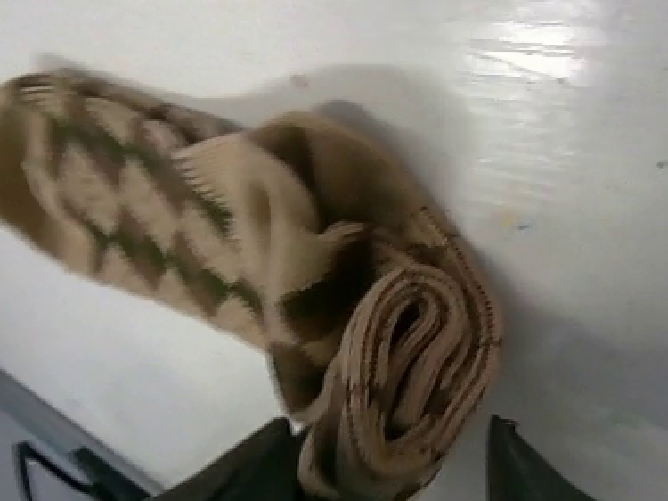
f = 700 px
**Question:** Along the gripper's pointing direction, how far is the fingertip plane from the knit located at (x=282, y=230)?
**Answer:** 35 millimetres

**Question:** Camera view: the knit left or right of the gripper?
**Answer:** left

